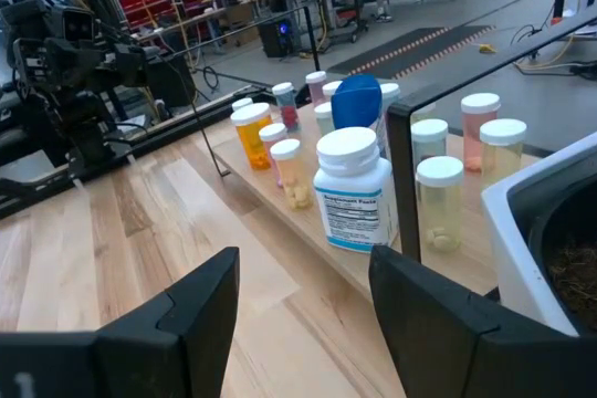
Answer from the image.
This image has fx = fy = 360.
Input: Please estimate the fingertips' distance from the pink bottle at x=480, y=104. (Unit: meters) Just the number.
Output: 0.242
